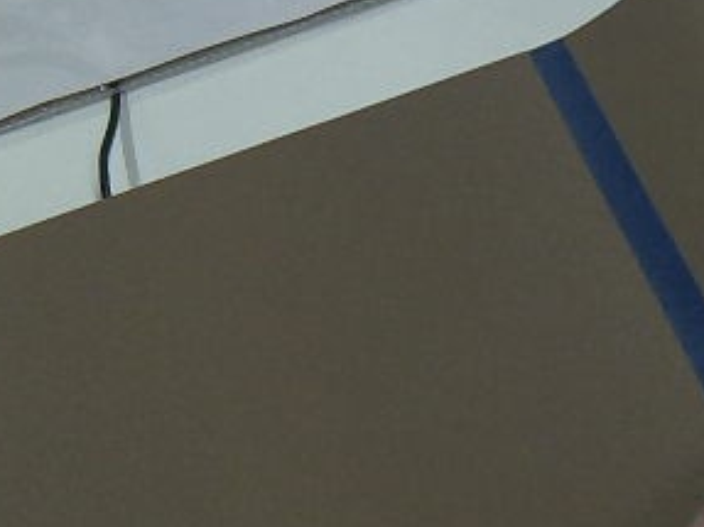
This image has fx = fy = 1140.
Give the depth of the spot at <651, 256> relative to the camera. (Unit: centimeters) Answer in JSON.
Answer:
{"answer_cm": 27.3}
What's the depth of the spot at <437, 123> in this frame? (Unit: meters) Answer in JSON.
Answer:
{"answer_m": 0.316}
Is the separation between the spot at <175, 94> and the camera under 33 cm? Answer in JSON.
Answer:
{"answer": false}
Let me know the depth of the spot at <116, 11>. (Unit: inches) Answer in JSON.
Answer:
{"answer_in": 21.4}
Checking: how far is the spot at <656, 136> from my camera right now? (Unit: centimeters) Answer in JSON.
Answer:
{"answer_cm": 29.4}
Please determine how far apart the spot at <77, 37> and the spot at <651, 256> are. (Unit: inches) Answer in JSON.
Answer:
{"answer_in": 13.4}
